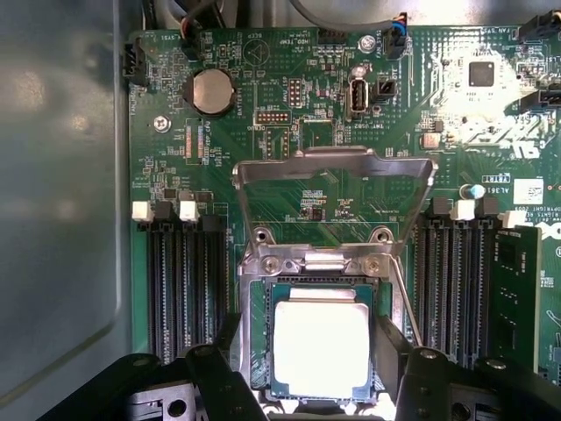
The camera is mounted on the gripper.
The depth of the socket at (258, 351) is 16 cm.
From the lens, the motherboard at (289, 87) is about 16 cm away.
The camera depth at the spot at (148, 63) is 16 cm.
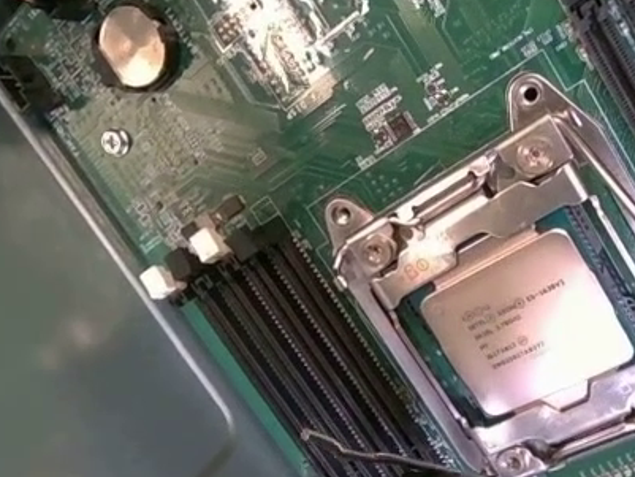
The depth of the cpu at (529, 319) is 15 cm.
From the lens, the spot at (458, 338) is about 16 cm away.
The camera depth at the spot at (56, 415) is 15 cm.
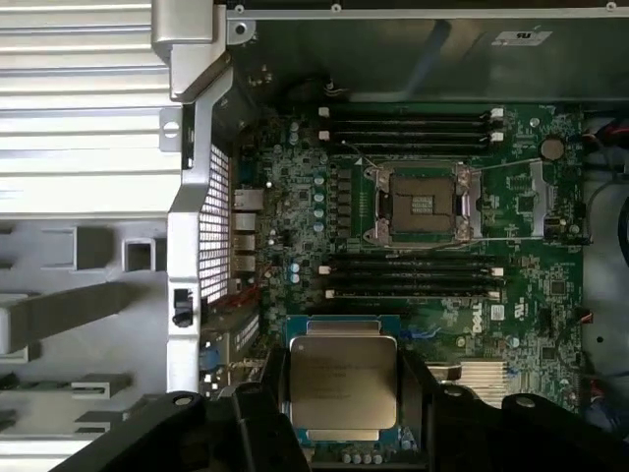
The depth of the spot at (516, 320) is 34 cm.
From the lens, the spot at (527, 144) is about 34 cm away.
The camera depth at the square socket at (423, 206) is 34 cm.
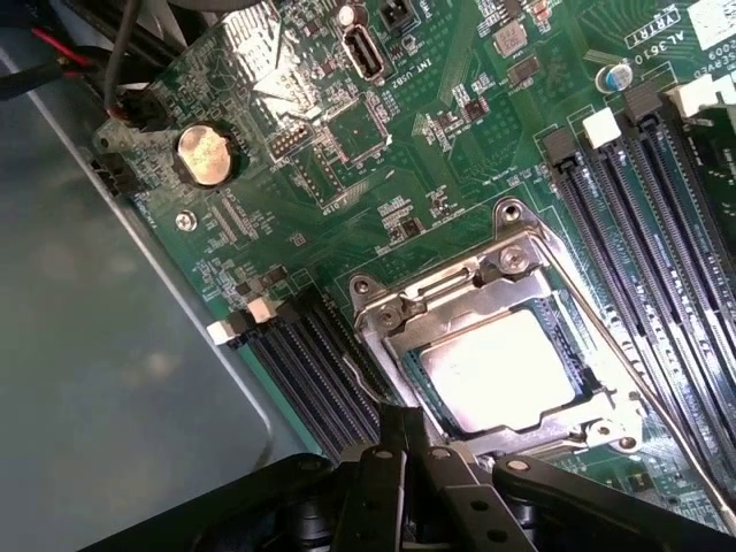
The depth of the motherboard at (403, 212) is 15 cm.
From the lens, the spot at (561, 166) is about 12 cm away.
The camera depth at the cpu at (498, 365) is 15 cm.
